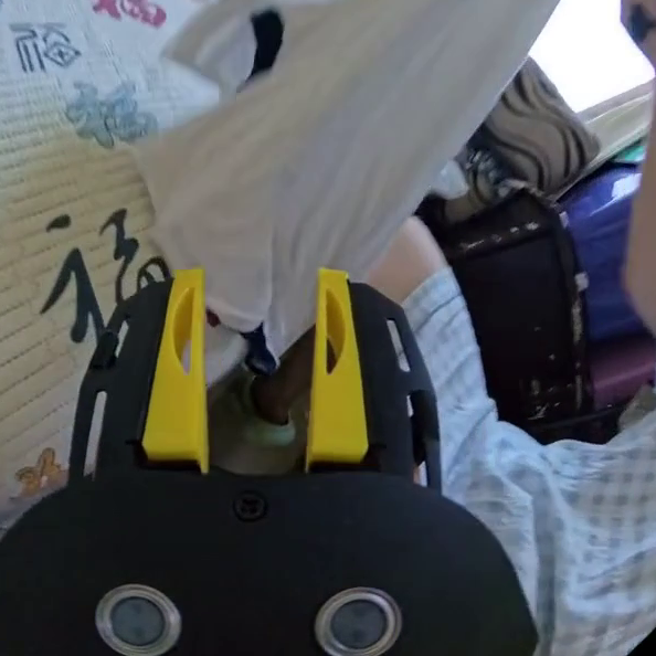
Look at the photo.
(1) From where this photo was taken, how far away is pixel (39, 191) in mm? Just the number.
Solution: 165
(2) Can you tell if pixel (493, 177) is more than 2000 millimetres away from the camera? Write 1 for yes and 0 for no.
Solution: 0
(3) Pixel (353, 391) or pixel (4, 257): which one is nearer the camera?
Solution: pixel (353, 391)
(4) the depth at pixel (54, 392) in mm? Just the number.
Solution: 177
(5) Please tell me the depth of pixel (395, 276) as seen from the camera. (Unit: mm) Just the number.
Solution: 532
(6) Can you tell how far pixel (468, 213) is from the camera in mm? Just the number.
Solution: 1088
